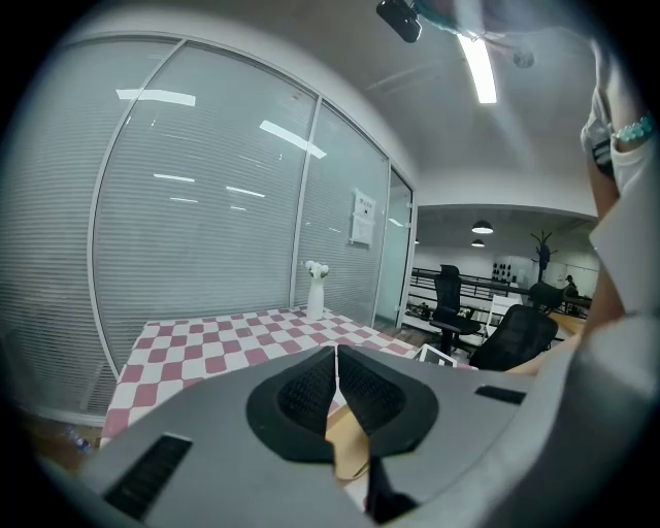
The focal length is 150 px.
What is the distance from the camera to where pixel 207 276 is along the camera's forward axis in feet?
2.103

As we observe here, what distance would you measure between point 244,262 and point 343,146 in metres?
1.192

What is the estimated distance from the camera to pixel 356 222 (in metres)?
1.328

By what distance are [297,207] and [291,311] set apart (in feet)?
2.110

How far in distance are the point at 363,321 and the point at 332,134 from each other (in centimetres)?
181.5

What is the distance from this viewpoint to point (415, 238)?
2.359 meters

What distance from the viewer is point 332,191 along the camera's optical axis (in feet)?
3.632

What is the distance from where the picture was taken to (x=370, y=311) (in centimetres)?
172.8

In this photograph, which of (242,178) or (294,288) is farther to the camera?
(294,288)

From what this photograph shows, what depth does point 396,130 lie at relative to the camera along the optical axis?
1.706 m

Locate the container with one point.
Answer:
[349,442]

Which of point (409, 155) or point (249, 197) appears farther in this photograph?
point (409, 155)

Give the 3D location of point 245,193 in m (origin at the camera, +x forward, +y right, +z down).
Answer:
(0.712, -0.452, -0.381)

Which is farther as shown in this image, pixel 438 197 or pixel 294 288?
pixel 438 197

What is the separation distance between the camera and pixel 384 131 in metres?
1.495

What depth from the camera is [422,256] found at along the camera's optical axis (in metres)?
3.830

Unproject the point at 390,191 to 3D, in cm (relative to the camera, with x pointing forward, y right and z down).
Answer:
(178.1, 73.3, -93.9)

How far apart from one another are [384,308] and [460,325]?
1.005 metres
